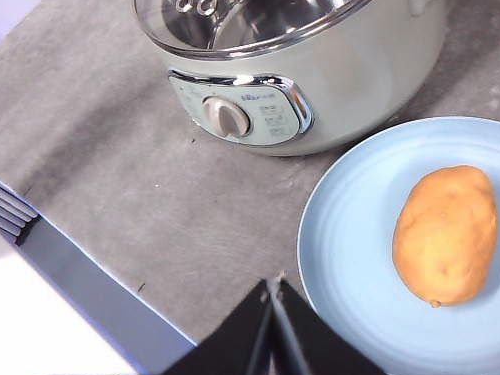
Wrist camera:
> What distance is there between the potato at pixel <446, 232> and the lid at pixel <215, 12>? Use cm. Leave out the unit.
30.7
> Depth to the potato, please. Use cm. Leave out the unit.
27.0
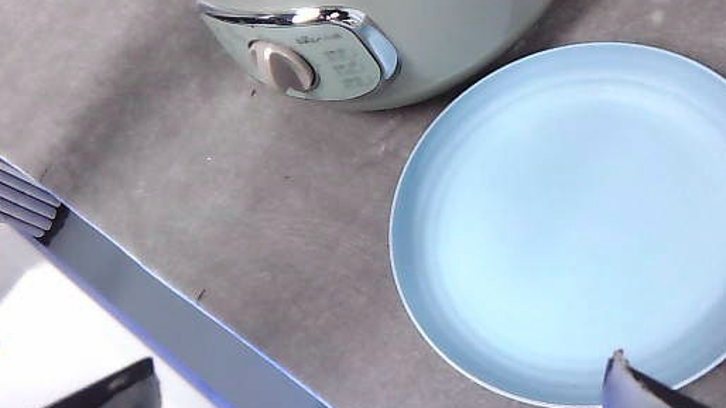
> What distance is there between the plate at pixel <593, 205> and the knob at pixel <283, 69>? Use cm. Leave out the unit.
18.6
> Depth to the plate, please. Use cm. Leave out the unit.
34.6
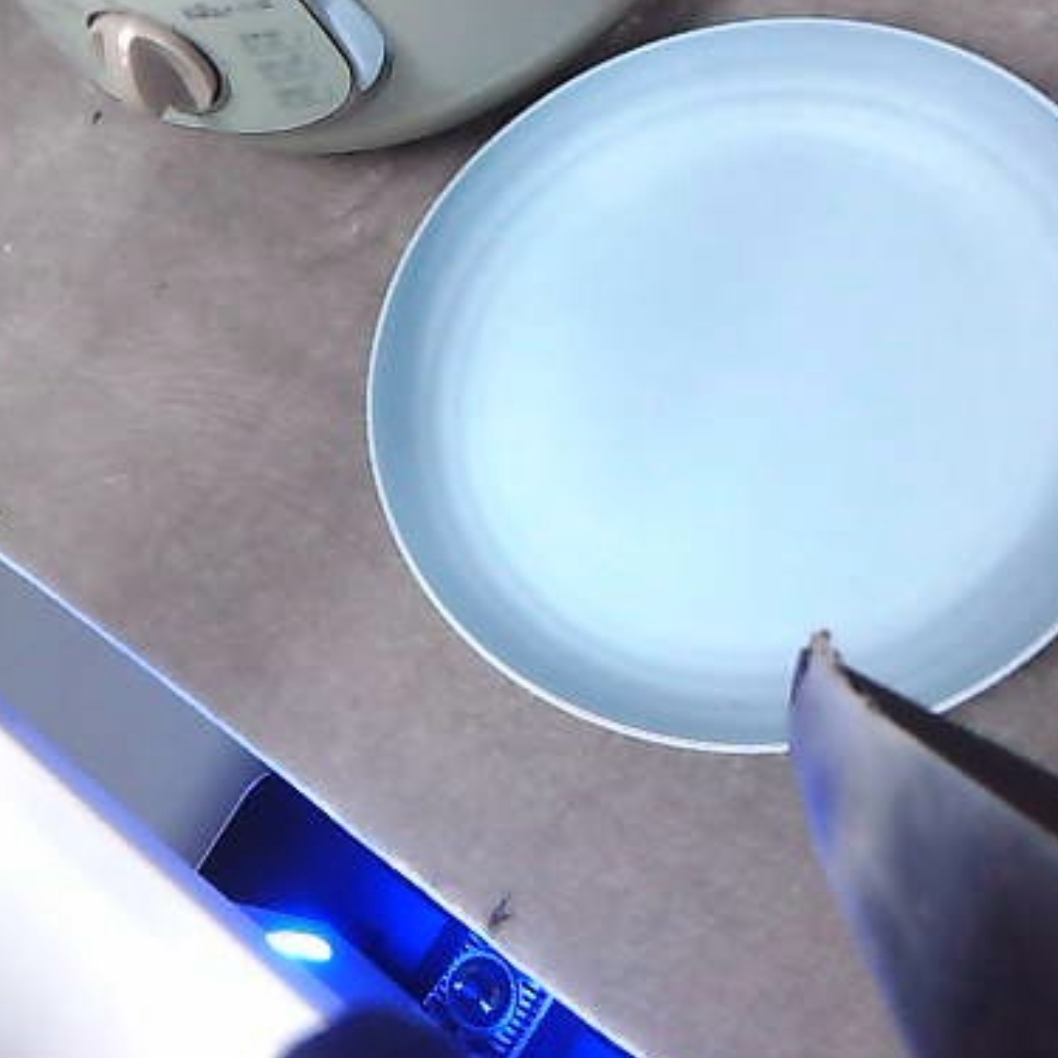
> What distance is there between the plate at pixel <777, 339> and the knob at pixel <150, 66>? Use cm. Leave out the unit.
18.7
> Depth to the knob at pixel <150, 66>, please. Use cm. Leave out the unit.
35.1
